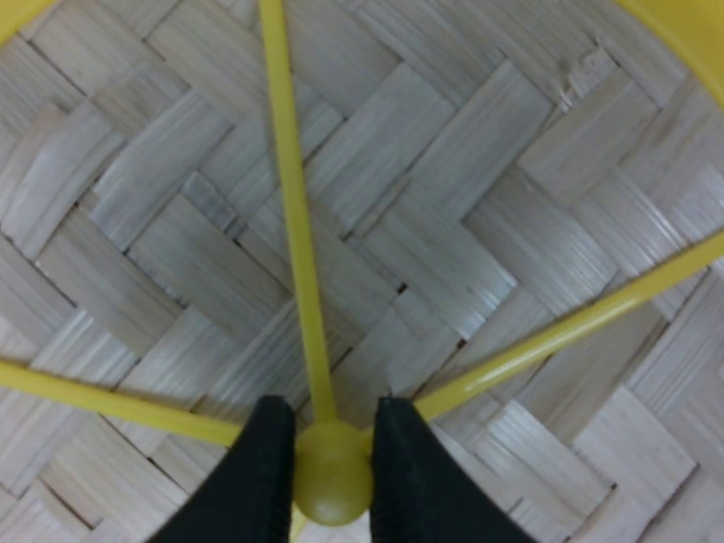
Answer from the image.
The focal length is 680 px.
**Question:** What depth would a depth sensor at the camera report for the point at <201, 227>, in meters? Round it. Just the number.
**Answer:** 0.11

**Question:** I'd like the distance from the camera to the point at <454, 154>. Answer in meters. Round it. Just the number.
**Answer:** 0.12

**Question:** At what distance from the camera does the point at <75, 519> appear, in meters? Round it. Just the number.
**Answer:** 0.12

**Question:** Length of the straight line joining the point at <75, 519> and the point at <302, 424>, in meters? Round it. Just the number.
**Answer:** 0.05

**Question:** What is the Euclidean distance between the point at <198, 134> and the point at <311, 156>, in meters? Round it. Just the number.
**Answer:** 0.02

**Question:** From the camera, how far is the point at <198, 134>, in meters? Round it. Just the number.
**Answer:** 0.11

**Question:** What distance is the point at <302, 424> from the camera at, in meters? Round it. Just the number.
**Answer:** 0.12

